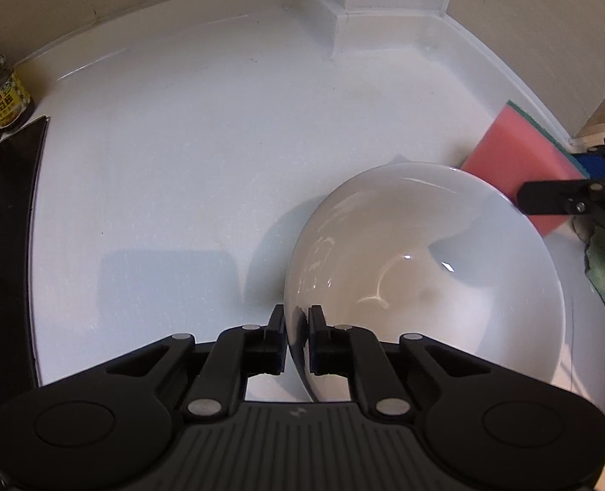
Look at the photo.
distance camera the spot at x=202, y=352
Report lengths in m. Return JSON.
Answer:
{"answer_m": 0.087}
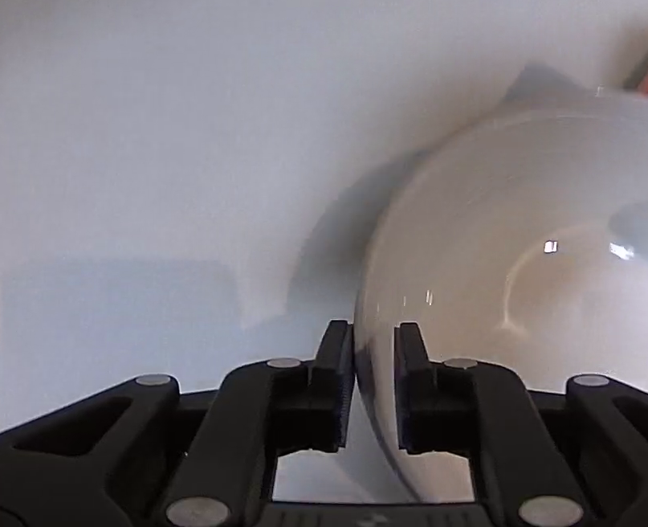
distance camera the spot at x=90, y=131
Report lengths in m. Return JSON.
Answer:
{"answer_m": 0.266}
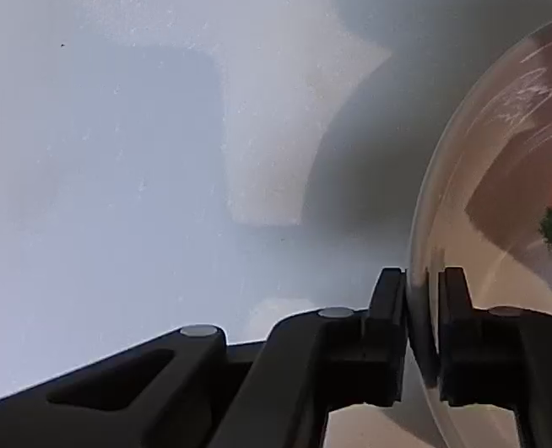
distance camera the spot at x=126, y=181
Report lengths in m. Return JSON.
Answer:
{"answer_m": 0.216}
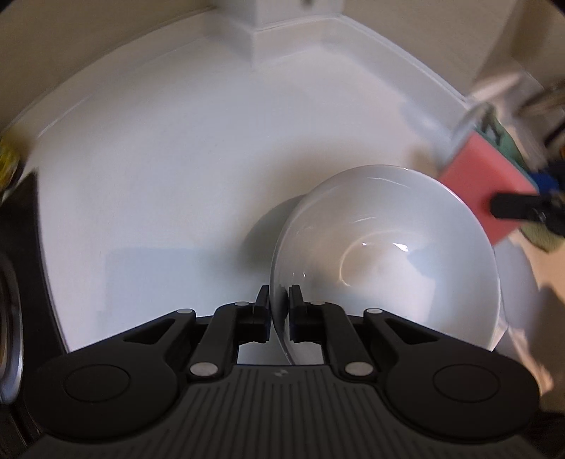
distance camera the spot at x=182, y=36
Report lengths in m. Return JSON.
Answer:
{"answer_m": 0.296}
